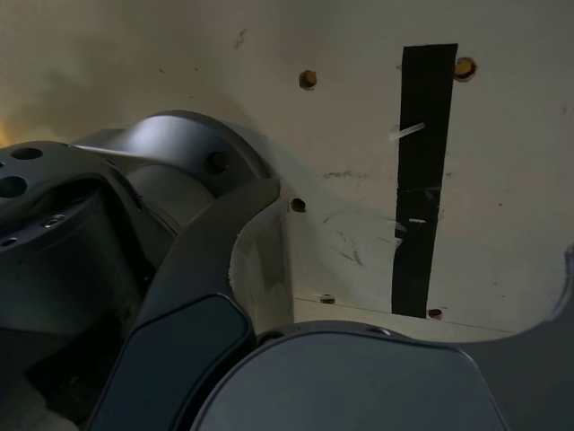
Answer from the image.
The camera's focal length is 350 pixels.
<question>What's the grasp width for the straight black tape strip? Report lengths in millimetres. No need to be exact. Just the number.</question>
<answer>20</answer>
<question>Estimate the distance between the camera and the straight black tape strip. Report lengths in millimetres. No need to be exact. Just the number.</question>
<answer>169</answer>
